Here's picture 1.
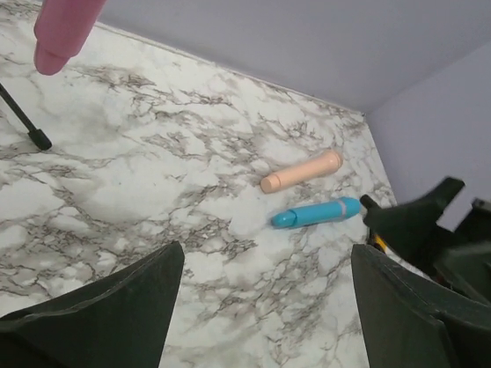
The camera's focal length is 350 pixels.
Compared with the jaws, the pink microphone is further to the left in the image.
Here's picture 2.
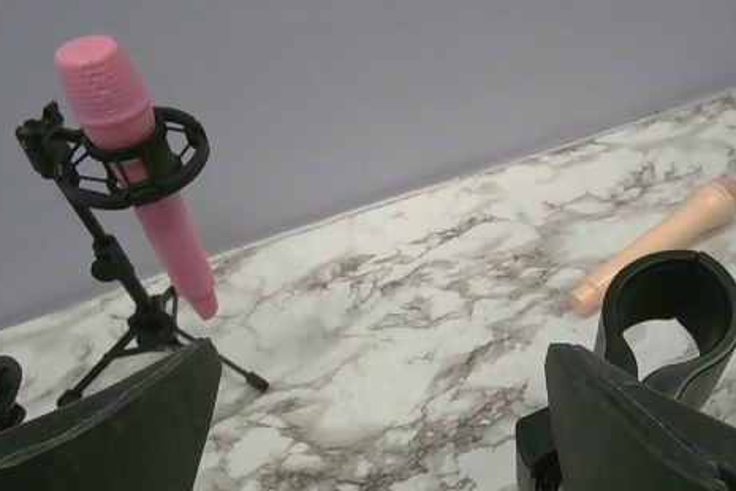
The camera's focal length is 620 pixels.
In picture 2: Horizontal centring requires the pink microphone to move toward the right.
